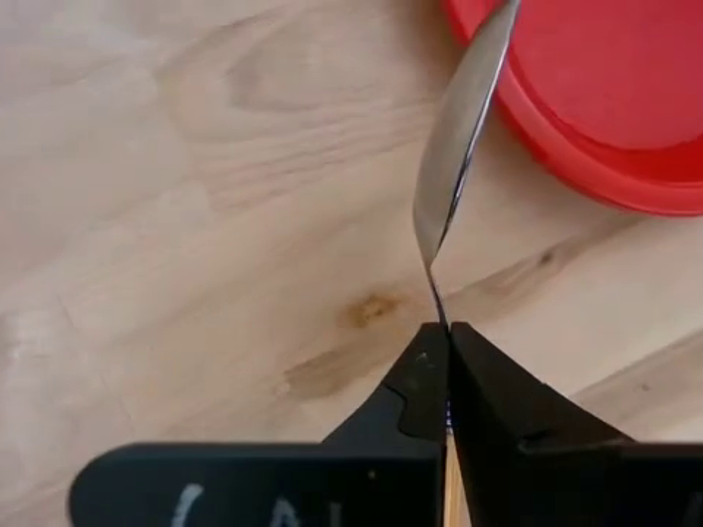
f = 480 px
### Taking 8 centimeters as the threshold, is pixel (239,141) beyond it from the camera? Write 1 for yes and 0 for no.
1

### Please give distance of the tray at (656,103) from pixel (239,141). Give it in centimetres. Tell me briefly.
Just about 13.1 centimeters.

### Which lies at the greater depth: the tray at (656,103) or pixel (245,448)? Tell me briefly.
My answer is the tray at (656,103).

### Taking depth into account, what's the distance between pixel (429,73) and pixel (339,91), in centimetres? Tell me briefly.
Looks like 2.8 centimeters.

